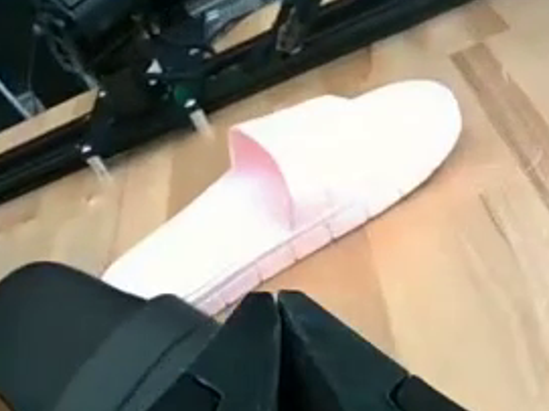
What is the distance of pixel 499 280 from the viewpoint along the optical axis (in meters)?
0.335

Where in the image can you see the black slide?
(86, 355)

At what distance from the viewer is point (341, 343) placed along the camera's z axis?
85 mm

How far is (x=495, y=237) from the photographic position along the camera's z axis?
0.357 m

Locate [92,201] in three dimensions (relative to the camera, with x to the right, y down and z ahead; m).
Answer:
(-0.162, -0.004, 0.570)

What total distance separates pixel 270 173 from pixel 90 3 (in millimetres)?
224

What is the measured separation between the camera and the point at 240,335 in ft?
0.282

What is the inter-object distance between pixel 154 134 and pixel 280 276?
0.806 ft

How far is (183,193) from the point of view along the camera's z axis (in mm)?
516

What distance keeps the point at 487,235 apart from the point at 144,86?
342 millimetres

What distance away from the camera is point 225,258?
0.393 metres

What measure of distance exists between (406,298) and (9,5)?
72.0cm

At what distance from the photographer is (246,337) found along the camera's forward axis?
85 mm

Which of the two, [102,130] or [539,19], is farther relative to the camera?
[102,130]

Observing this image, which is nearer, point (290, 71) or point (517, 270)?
point (517, 270)

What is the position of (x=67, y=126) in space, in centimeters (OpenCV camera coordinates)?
(-21.5, -8.2, 66.5)

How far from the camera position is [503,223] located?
1.186ft

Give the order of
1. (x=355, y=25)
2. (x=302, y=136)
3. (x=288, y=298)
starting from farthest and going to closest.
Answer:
(x=355, y=25) → (x=302, y=136) → (x=288, y=298)
